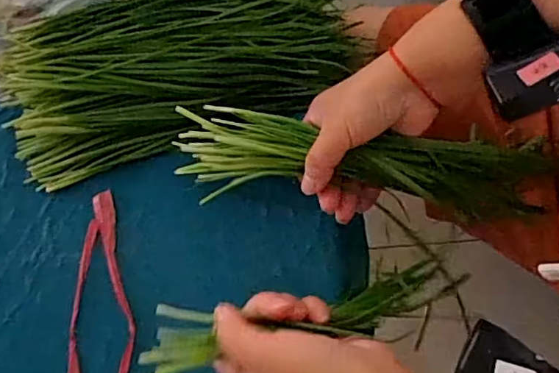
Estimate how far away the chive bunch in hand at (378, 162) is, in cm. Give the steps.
Opposite edges: (172, 143), (557, 164)
Actual size ≈ 30.1 cm
Size in pixels = sqrt((557 - 172)^2 + (164 - 143)^2) = 386 px
Focal length ≈ 550 px
Distance from the camera = focal length * actual size / size in pixels = 550 * 30.1 / 386 = 42.9 cm
